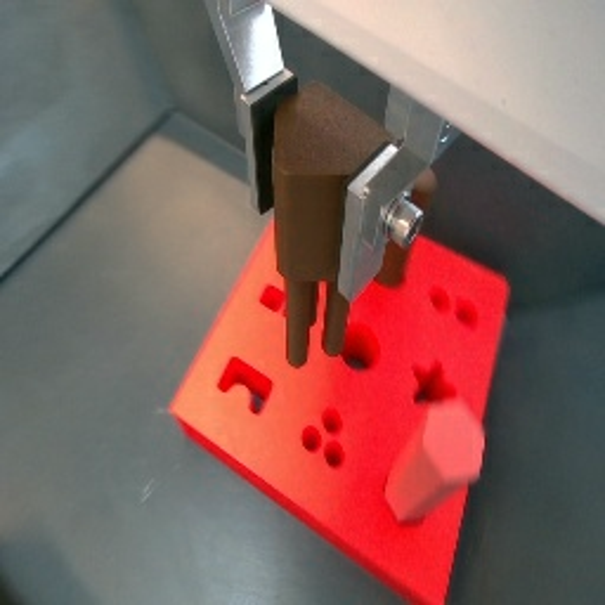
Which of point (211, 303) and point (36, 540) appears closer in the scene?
point (36, 540)

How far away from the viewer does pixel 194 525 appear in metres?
0.31

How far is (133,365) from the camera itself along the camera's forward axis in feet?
1.23

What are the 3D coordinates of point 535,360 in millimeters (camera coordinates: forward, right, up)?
(340, 223, -40)

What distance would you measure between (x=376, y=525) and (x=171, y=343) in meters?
0.24

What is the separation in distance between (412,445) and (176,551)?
0.21 m

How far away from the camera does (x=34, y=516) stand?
316 millimetres

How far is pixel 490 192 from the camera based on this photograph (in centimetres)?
34.3

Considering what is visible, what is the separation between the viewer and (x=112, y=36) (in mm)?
490

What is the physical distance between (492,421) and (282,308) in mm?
208

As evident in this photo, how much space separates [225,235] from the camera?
0.44m

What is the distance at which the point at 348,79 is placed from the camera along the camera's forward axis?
1.235 feet

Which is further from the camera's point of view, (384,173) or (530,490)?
(530,490)

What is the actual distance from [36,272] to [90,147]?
0.14 metres

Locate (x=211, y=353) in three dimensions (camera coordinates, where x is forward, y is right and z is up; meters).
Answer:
(0.324, -0.074, -0.033)

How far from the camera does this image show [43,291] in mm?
409

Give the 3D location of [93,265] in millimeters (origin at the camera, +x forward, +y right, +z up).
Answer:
(423, -234, 32)

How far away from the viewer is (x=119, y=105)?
49.2 cm

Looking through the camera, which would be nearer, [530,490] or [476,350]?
[530,490]

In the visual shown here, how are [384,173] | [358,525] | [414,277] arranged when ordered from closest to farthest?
[384,173] → [358,525] → [414,277]

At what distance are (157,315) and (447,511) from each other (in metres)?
0.31

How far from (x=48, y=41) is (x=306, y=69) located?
0.32 m

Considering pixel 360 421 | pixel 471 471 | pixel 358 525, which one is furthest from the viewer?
pixel 360 421
